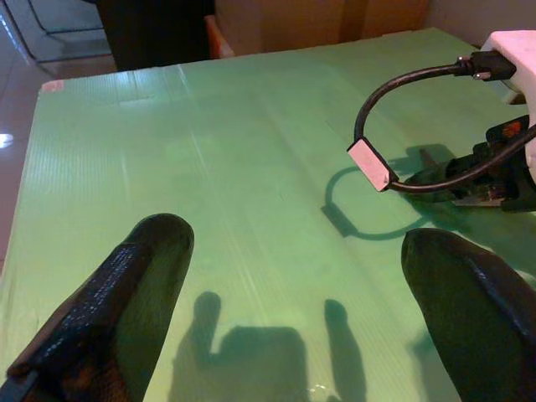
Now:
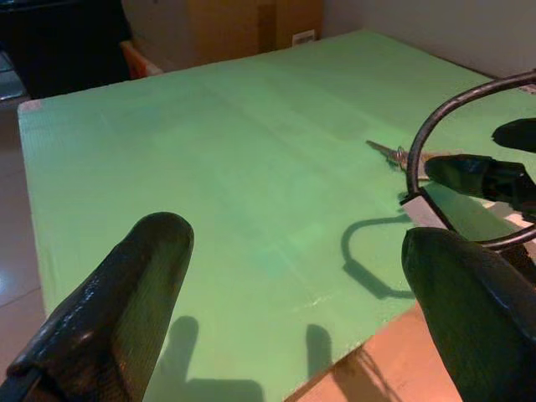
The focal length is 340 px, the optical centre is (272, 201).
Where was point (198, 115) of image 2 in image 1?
[220, 125]
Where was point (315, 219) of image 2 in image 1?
[288, 315]
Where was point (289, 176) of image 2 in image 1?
[286, 236]
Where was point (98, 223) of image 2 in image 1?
[44, 245]
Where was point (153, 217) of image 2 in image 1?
on the gripper
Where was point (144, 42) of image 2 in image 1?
[223, 19]
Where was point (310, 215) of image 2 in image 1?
[285, 306]
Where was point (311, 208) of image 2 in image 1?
[292, 296]
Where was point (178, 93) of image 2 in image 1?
[213, 91]
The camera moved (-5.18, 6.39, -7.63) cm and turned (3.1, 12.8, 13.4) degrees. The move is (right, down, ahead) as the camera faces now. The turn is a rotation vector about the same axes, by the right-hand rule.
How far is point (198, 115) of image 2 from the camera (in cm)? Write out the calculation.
Same point in image 1: (220, 125)
Lens distortion: small
With the camera's turn undone = (220, 125) rotated by (-3.1, -12.8, -13.4) degrees = (124, 164)
Disparity in x = 124 - 198 = -74 px
Pixels from centre = 124 - 272 = -148 px
Depth = (focal length * move right - pixels from centre * move ahead) / disparity = (340 * (-5.18) - (-148) * (-7.63)) / (-74) = (-1761.2 - 1129.24) / (-74) = -2890.44 / (-74) = 39.1 cm
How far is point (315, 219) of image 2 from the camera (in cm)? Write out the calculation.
Same point in image 1: (288, 315)
Lens distortion: small
With the camera's turn undone = (288, 315) rotated by (-3.1, -12.8, -13.4) degrees = (241, 338)
Disparity in y = 338 - 219 = 119 px
Pixels from centre = 338 - 201 = 137 px
Depth = (focal length * move down - pixels from centre * move ahead) / disparity = (340 * 6.39 - 137 * (-7.63)) / 119 = (2172.6 - (-1045.31)) / 119 = 3217.91 / 119 = 27.0 cm
